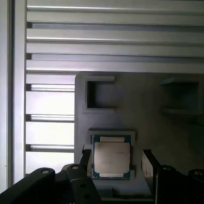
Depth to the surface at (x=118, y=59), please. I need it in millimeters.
The depth is 217 mm.
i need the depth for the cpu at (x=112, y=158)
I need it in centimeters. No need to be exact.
That's 20 cm.
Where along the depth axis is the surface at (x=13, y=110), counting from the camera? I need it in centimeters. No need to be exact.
The depth is 22 cm.
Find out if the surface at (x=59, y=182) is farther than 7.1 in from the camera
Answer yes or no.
No.
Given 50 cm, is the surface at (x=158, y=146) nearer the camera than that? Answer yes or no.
Yes.
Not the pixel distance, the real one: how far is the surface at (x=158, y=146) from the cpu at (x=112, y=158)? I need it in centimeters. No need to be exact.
My estimate is 6 cm.
